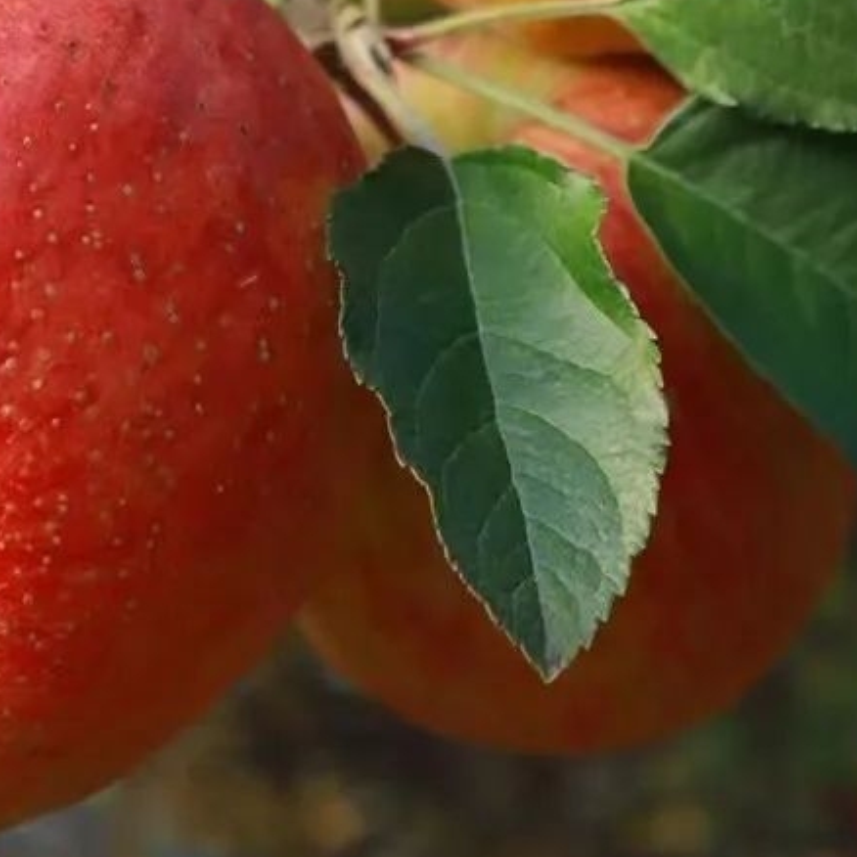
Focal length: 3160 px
Estimate the camera's range to the green stem at (523, 104).
[A] 51.9 cm
[B] 29.0 cm
[C] 16.2 cm
[D] 92.8 cm
B
At what distance from the camera does the glossy green leaf at (507, 380) appear?
[A] 5.3 cm
[B] 25.8 cm
[C] 2.4 cm
[D] 11.7 cm
B
Point (470, 515): less than 33 cm from camera?
[A] Yes
[B] No
A
How far does the camera sit from point (451, 392)?
[A] 5.8 cm
[B] 25.5 cm
[C] 12.2 cm
[D] 2.8 cm
B
Give me the range from the camera to point (842, 208).
[A] 69.0 cm
[B] 28.5 cm
[C] 44.3 cm
B
Point (771, 157) is how far from the camera?
[A] 61.0 cm
[B] 28.5 cm
B
